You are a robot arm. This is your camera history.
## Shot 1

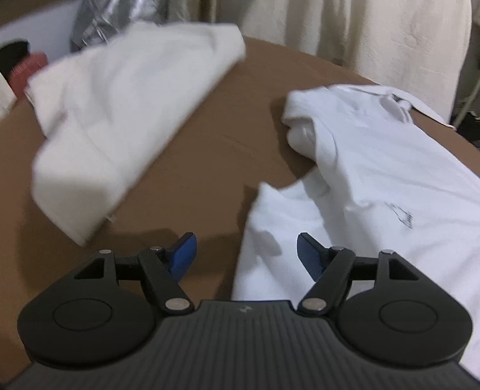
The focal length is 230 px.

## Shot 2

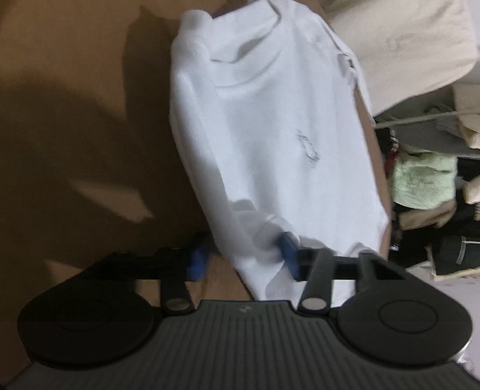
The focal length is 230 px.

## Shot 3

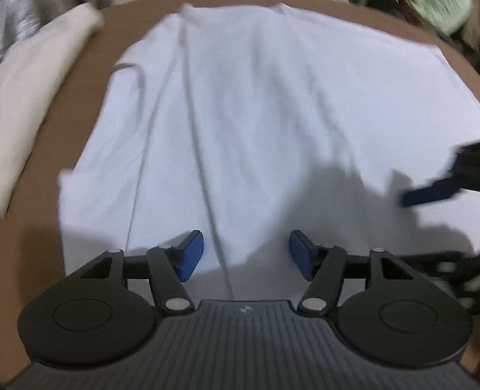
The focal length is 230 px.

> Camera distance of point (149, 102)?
Maybe 23.3 centimeters.
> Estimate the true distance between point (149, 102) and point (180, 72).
Approximately 5.7 centimeters.
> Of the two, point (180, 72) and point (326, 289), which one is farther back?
Probably point (180, 72).
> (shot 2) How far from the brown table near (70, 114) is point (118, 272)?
Roughly 7.8 centimeters in a straight line.
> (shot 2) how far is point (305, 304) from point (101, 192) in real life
Estimated: 10.1 centimeters.
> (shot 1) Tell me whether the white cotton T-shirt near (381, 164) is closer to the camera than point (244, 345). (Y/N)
N
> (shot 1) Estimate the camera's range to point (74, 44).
It's roughly 55.3 centimeters from the lens.
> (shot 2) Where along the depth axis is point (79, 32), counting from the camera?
It's about 8.0 centimeters away.
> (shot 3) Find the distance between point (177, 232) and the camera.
16.8 centimeters from the camera.
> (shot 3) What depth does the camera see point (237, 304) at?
That's 6.4 centimeters.
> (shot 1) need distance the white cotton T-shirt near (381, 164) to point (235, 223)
~20.9 centimeters
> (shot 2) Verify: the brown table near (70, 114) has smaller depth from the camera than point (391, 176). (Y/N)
Y
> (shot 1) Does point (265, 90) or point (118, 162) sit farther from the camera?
Point (265, 90) is the farther one.
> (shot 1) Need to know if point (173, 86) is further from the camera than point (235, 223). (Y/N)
Y
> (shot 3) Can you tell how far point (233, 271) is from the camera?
Roughly 15.5 centimeters.
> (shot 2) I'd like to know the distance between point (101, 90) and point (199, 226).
10.0 centimeters
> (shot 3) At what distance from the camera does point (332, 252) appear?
10.0 centimeters, roughly.
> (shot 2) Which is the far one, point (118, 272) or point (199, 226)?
I'd go with point (199, 226).
